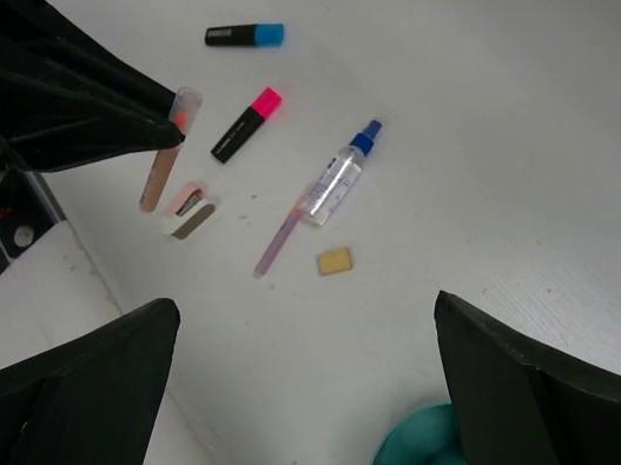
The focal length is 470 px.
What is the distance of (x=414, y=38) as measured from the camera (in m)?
0.541

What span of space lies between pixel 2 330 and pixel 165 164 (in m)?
0.465

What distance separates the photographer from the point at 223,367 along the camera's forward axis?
499 millimetres

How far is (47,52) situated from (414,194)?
1.183 ft

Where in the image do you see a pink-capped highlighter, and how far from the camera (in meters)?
(246,124), 0.553 meters

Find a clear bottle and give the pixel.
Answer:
(339, 173)

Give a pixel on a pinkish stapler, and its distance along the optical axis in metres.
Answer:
(191,208), 0.529 metres

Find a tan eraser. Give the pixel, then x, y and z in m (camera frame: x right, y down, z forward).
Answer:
(337,261), at (0.028, 0.031, 0.485)

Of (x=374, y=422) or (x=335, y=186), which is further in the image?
(x=335, y=186)

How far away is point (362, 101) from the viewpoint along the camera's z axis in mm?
537

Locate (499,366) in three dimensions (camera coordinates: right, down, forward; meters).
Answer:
(0.039, 0.028, 0.094)

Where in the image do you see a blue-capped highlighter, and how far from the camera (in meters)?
(245, 34), 0.585 meters

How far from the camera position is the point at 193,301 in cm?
52.8

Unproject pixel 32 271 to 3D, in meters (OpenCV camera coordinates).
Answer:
(-0.354, 0.050, 0.597)

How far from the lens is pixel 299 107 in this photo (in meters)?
0.556

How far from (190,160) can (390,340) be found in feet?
1.057

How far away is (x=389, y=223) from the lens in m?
0.493

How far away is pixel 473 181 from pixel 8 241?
0.586m

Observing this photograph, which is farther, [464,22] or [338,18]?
[338,18]

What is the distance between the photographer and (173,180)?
0.577 metres

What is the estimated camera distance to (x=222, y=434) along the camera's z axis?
0.481 m

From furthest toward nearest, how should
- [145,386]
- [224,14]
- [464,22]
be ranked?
1. [224,14]
2. [464,22]
3. [145,386]
